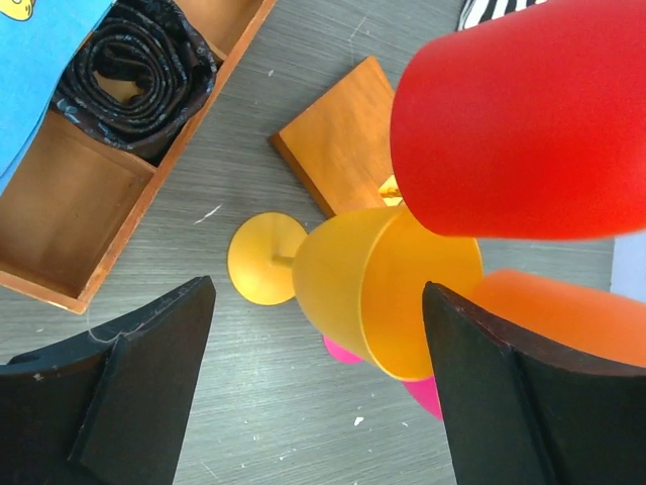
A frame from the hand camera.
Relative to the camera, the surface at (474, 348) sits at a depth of 3.9 inches.
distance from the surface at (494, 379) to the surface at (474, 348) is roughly 0.5 inches
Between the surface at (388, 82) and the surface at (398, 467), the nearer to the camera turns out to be the surface at (388, 82).
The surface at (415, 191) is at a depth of 5.7 inches.
